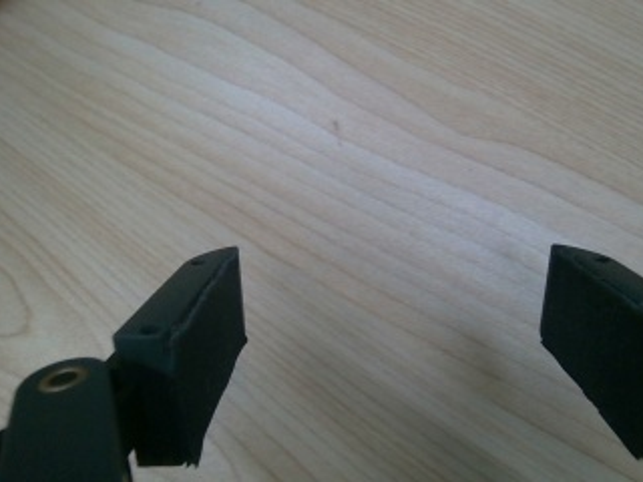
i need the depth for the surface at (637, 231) 12.6cm.
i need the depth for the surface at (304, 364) 12.2cm.
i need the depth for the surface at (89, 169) 14.8cm.
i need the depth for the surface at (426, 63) 15.1cm.
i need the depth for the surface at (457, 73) 14.9cm.
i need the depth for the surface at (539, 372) 11.6cm.
